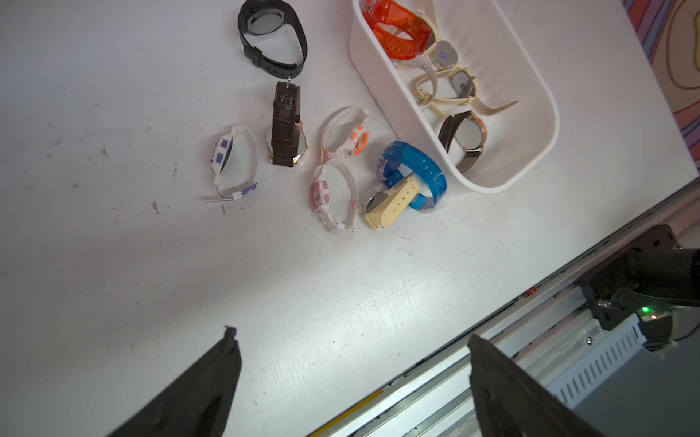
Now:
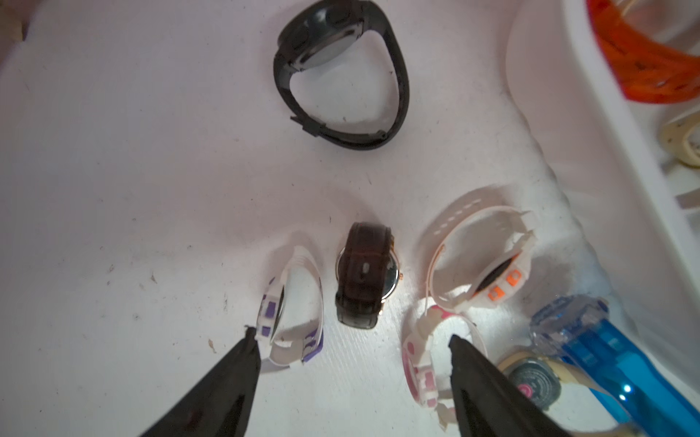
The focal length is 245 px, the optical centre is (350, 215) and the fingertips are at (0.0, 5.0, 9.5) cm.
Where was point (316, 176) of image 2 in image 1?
[255, 90]
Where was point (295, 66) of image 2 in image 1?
[248, 24]
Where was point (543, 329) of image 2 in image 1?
[379, 164]
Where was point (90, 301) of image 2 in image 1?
[19, 172]
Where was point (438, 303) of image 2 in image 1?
[327, 152]
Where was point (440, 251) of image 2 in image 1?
[328, 135]
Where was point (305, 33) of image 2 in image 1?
[257, 4]
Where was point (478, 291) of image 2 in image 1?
[345, 140]
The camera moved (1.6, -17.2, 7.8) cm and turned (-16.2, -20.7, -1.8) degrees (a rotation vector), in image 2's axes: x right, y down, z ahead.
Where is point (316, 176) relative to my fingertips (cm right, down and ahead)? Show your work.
In image 1: (255, 90)
Lens distortion: small, but non-square pixels can throw off triangulation
Depth by eye ~ 15.4 cm
Right of the camera ~ -2.1 cm
Down from the camera ~ -2.3 cm
Offset = (right, down, depth) - fingertips = (-2.1, -2.3, 15.4) - (0.0, 5.0, 9.5) = (-2.1, -7.3, 5.9) cm
If I closed now, would that point be between the fingertips? no
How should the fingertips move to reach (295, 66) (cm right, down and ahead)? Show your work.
In image 1: (248, 24)
Lens distortion: small, but non-square pixels can throw off triangulation
Depth by eye ~ 12.2 cm
Right of the camera ~ -2.8 cm
Down from the camera ~ -7.0 cm
Offset = (right, down, depth) - fingertips = (-2.8, -7.0, 12.2) - (0.0, 5.0, 9.5) = (-2.8, -12.0, 2.7) cm
If I closed now, would that point be between the fingertips? no
